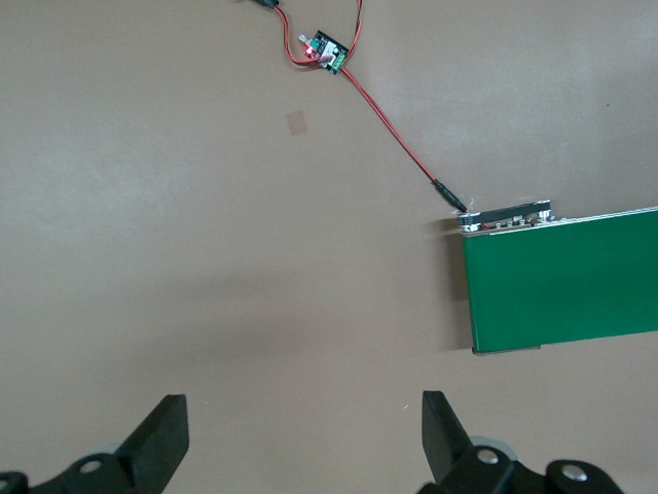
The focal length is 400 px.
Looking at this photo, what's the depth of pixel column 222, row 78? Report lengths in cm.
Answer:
53.3 cm from the camera.
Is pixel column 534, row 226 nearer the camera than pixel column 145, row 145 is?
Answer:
Yes
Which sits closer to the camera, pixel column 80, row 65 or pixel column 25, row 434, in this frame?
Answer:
Pixel column 80, row 65.
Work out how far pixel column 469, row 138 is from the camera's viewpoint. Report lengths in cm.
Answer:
I'd say 52.6 cm.
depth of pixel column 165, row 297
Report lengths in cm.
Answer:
About 58.5 cm.
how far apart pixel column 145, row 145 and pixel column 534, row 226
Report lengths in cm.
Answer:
Looks like 52.2 cm.
